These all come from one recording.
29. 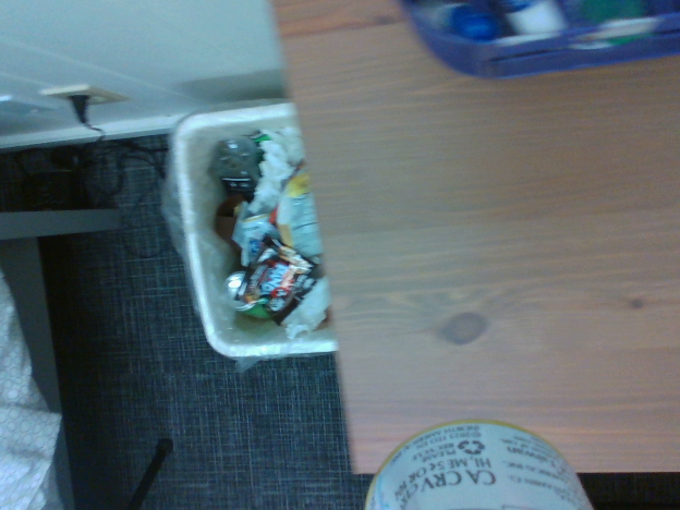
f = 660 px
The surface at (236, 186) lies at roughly 0.956 meters from the camera.
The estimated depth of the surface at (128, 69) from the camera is 0.836 meters.
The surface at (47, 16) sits 0.596 meters from the camera.
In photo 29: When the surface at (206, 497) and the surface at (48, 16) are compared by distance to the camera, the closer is the surface at (48, 16).
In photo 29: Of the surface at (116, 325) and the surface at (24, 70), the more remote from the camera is the surface at (116, 325).
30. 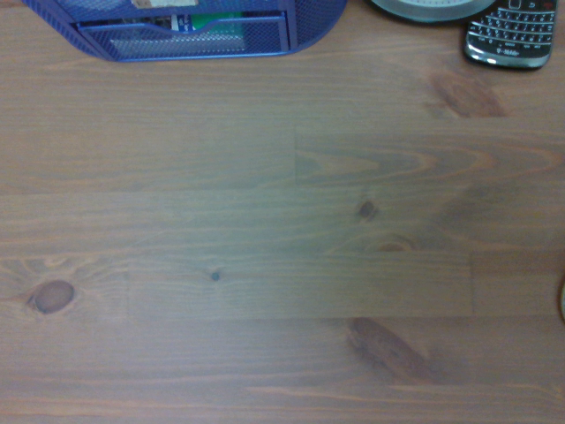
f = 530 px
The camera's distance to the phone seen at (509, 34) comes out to 0.357 meters.
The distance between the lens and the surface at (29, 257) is 0.371 meters.
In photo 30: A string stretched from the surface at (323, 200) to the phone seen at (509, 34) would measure 0.164 meters.
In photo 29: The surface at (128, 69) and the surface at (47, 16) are 0.240 meters apart.
